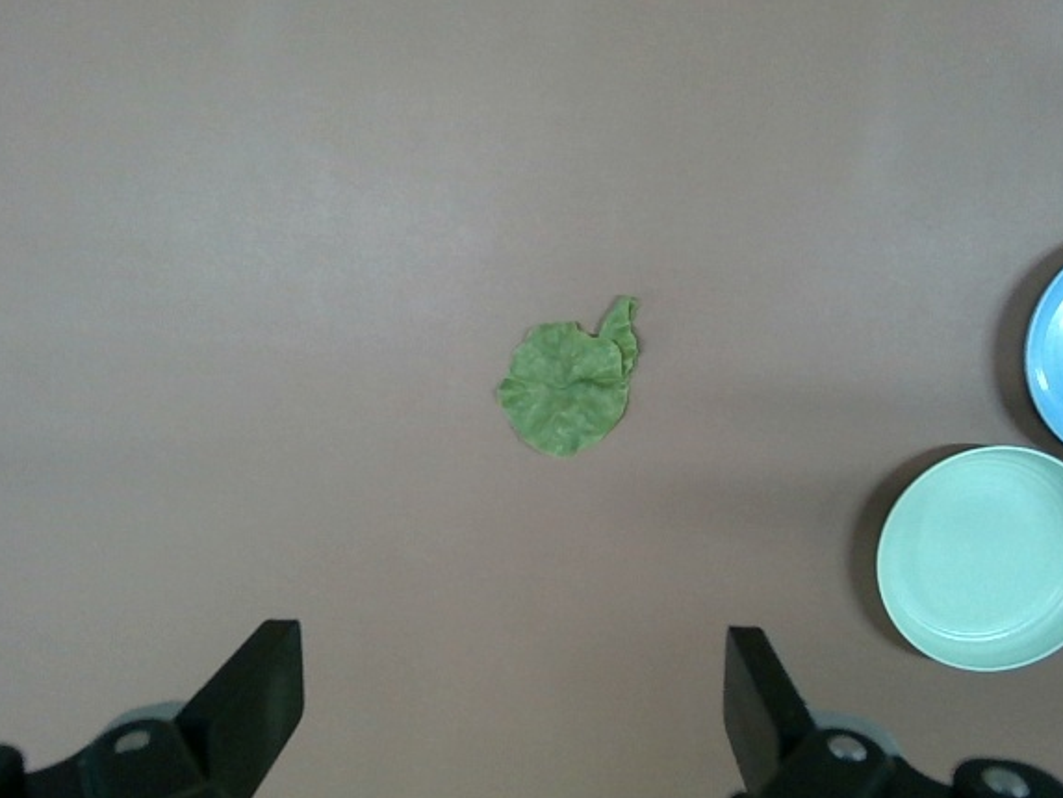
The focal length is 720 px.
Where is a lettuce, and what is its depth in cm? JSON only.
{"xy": [568, 385], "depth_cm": 61.1}
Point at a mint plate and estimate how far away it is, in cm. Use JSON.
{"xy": [995, 559], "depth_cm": 62.2}
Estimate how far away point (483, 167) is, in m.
0.60
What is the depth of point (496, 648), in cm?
64.6
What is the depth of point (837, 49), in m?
0.58
